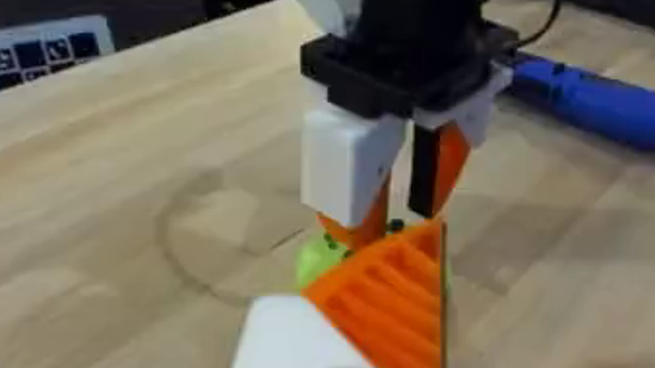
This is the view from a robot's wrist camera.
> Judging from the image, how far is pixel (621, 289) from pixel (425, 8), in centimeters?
~21.9 cm
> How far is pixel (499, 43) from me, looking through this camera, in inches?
~13.9 in
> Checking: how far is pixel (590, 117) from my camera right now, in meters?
~0.553 m
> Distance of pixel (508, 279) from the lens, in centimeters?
~42.1 cm
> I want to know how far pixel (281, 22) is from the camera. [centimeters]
~77.0 cm
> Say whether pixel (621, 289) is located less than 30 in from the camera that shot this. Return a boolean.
true
